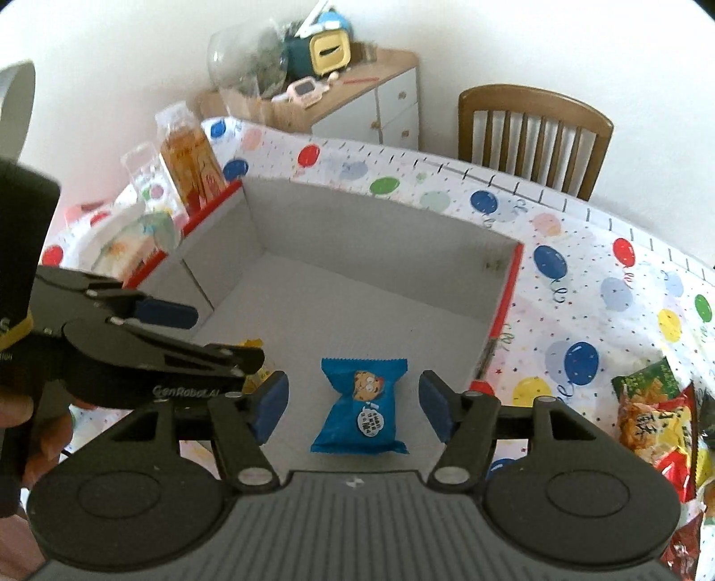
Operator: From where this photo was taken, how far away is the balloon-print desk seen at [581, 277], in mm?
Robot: ~318mm.
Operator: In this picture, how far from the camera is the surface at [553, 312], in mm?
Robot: ~296mm.
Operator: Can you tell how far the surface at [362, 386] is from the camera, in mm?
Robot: ~236mm.
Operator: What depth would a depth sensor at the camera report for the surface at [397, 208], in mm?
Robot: ~257mm.
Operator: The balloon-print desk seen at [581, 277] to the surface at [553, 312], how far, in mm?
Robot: ~72mm.
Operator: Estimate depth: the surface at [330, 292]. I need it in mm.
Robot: ~341mm.
